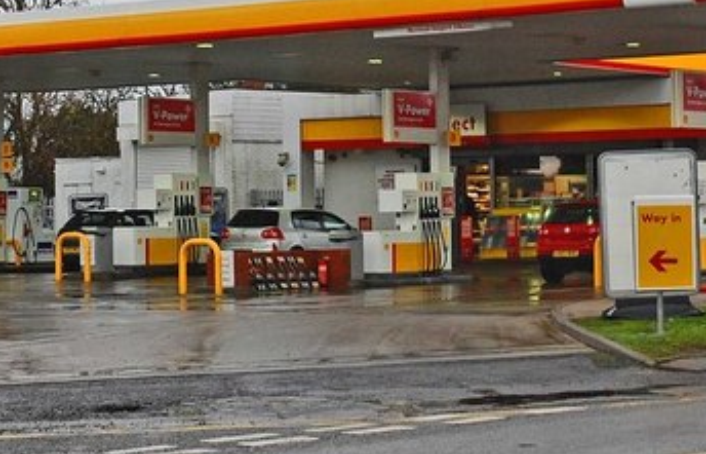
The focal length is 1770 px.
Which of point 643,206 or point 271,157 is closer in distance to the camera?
point 643,206

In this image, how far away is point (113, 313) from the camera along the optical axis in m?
28.0

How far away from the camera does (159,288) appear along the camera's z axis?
3538 centimetres

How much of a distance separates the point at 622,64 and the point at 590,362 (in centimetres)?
2774

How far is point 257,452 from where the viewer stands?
12.6 metres

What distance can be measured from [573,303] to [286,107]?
23.5 m

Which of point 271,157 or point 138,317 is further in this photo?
point 271,157

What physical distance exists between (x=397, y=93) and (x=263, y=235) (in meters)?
4.78

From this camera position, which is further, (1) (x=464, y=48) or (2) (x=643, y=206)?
(1) (x=464, y=48)

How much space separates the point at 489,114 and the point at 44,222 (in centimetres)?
1213

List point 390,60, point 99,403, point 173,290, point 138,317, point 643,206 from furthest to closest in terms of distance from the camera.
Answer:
point 390,60 > point 173,290 > point 138,317 > point 643,206 > point 99,403

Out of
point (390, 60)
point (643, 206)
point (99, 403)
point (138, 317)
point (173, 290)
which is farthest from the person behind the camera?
point (390, 60)

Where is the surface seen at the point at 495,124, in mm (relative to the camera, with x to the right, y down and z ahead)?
(3785, -2723, 46765)

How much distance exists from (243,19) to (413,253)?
234 inches

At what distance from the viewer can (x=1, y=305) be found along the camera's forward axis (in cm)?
3066

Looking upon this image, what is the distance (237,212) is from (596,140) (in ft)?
31.9

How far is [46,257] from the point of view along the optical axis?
47349mm

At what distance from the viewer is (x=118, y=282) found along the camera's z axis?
1512 inches

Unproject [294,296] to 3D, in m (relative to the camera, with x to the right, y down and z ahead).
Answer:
(-1.04, 1.24, 31.67)

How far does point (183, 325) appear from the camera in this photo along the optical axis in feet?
81.8

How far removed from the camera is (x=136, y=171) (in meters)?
52.7

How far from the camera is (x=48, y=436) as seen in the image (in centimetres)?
1411

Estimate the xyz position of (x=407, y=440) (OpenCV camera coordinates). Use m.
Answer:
(0.40, 1.56, 12.98)
